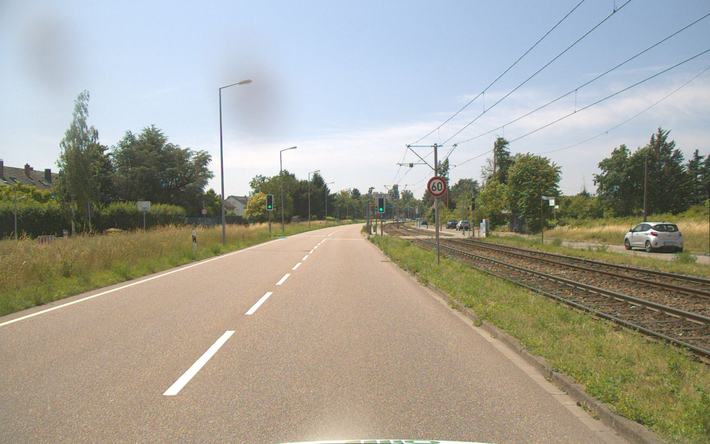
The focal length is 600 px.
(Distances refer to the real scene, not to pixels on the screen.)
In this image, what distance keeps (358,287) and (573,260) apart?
14103 millimetres

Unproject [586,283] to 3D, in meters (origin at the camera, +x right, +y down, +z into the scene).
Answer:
(5.83, 1.59, 15.42)

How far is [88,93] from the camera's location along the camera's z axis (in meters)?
48.4

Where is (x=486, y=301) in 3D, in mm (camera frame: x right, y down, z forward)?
(2051, 1288, 9737)

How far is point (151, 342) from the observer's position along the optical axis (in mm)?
7218

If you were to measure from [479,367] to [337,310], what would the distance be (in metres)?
4.04

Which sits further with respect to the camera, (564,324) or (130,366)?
(564,324)

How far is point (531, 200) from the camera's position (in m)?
61.1

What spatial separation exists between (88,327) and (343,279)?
7.57m

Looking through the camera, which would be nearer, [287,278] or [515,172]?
[287,278]

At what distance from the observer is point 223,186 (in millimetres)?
32003

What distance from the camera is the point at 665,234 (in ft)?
99.3

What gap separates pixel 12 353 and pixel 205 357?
2233 millimetres

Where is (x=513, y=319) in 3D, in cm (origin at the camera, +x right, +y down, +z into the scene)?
(206, 131, 809)

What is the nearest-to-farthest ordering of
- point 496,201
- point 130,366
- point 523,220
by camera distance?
1. point 130,366
2. point 523,220
3. point 496,201

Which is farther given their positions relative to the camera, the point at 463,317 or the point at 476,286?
the point at 476,286

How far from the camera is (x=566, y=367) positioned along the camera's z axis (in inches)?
220

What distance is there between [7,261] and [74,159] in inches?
1471

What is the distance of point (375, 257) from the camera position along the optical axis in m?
24.1

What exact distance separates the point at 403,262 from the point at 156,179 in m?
56.4

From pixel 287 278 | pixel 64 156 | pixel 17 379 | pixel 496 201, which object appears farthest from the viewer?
pixel 496 201

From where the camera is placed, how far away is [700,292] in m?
13.8

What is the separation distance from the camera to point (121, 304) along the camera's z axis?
10.7 meters
